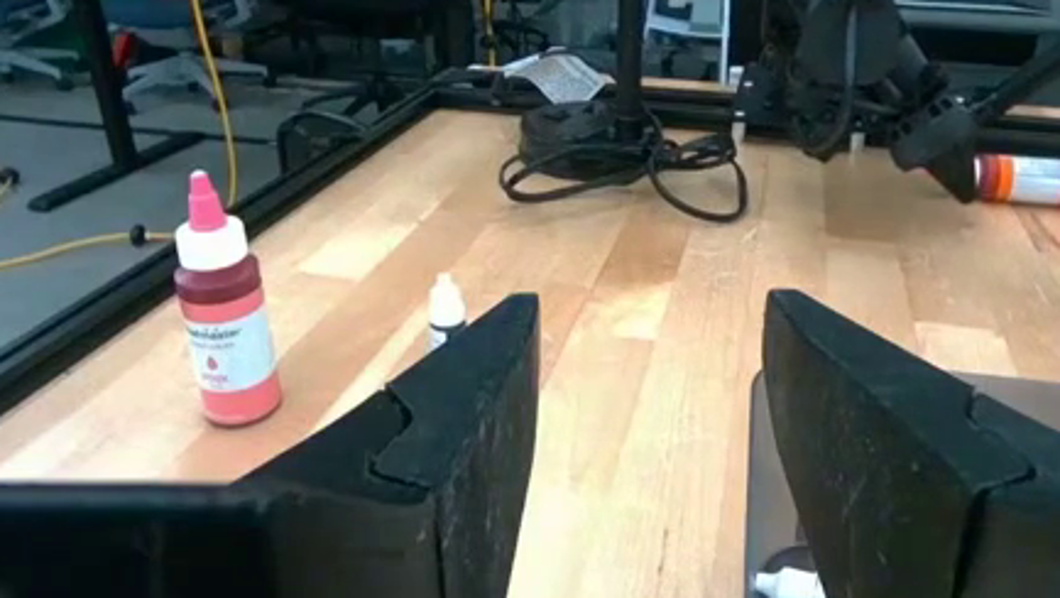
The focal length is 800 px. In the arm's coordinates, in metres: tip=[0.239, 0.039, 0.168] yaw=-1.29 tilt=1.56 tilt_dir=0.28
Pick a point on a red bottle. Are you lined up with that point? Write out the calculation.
Red bottle: at (226, 332)
Spot straight below the gripper: below the picture
Error right in the picture ≈ -0.166 m
Error up in the picture ≈ 0.206 m
Picture right, in the arm's axes = (cos(yaw), sin(yaw)) = (cos(-1.29), sin(-1.29)) = (0.277, -0.961)
Picture up, in the arm's axes = (-sin(yaw), cos(yaw)) = (0.961, 0.277)
Move = error right * picture right + error up * picture up = -0.166 * (0.277, -0.961) + 0.206 * (0.961, 0.277) = (0.152, 0.217) m
New position = tip + move = (0.239, 0.039) + (0.152, 0.217) = (0.391, 0.256) m
Distance to move = sqrt(0.152^2 + 0.217^2) = 0.265 m
Lined up (within 0.02 m)? 0.265 >= 0.02, so no
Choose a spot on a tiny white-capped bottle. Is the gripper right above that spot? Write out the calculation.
Tiny white-capped bottle: at (446, 307)
Spot straight below the gripper: below the picture
Error right in the picture ≈ -0.080 m
Error up in the picture ≈ 0.261 m
Picture right, in the arm's axes = (cos(yaw), sin(yaw)) = (cos(-1.29), sin(-1.29)) = (0.277, -0.961)
Picture up, in the arm's axes = (-sin(yaw), cos(yaw)) = (0.961, 0.277)
Move = error right * picture right + error up * picture up = -0.080 * (0.277, -0.961) + 0.261 * (0.961, 0.277) = (0.229, 0.149) m
New position = tip + move = (0.239, 0.039) + (0.229, 0.149) = (0.468, 0.188) m
Distance to move = sqrt(0.229^2 + 0.149^2) = 0.273 m
Lined up (within 0.02 m)? 0.273 >= 0.02, so no
